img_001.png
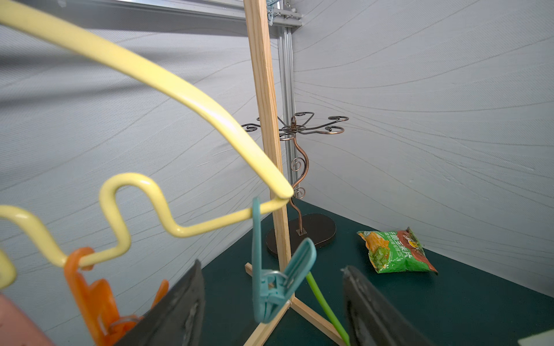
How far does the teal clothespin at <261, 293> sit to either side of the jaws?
Left 7 millimetres

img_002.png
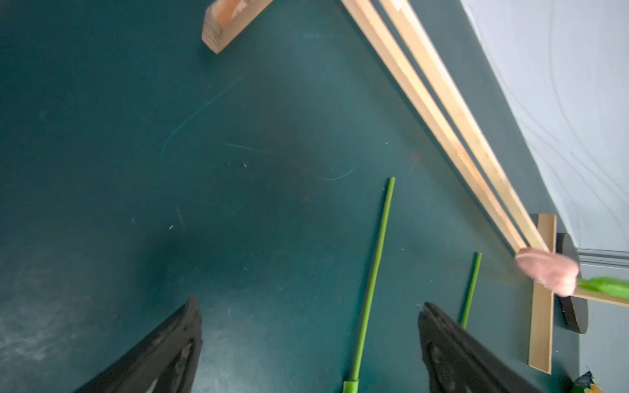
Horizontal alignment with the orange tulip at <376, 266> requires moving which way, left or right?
Right

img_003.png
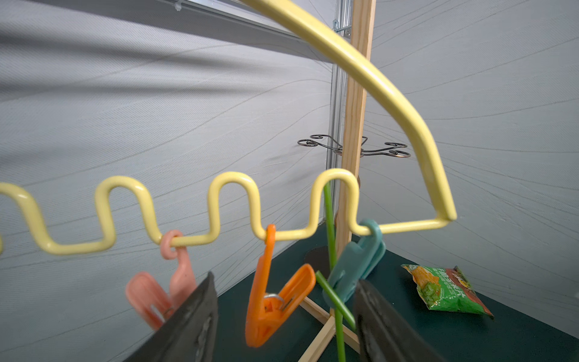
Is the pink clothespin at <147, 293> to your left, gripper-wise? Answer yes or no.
Yes

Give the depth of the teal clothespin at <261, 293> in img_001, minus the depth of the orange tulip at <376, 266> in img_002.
-95 millimetres

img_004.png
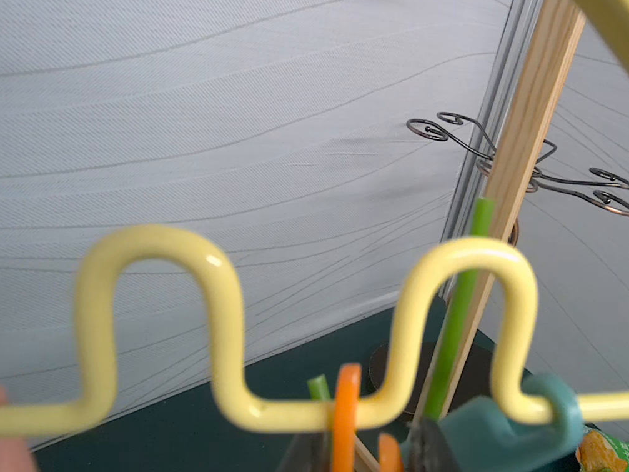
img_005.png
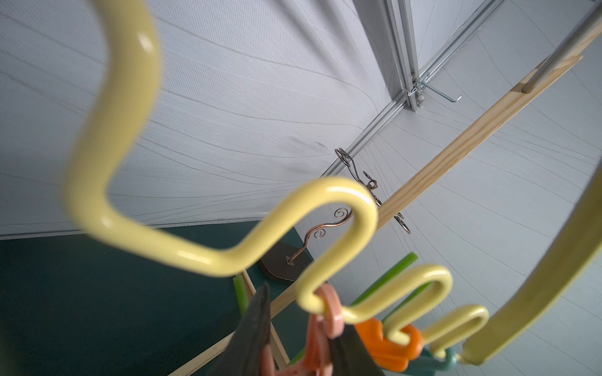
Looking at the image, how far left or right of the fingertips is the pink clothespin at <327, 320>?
Right 10 millimetres

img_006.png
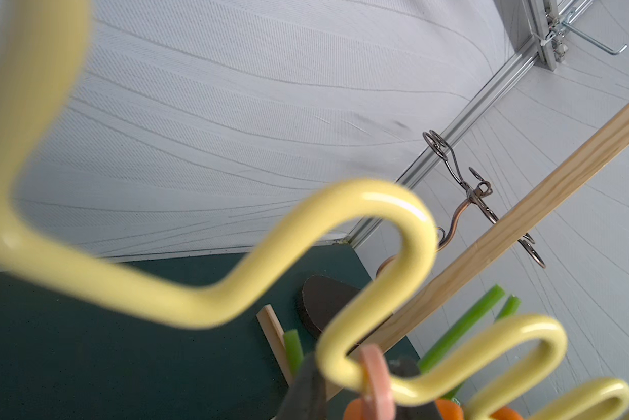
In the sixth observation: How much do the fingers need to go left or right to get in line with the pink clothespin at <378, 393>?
Right 3 millimetres

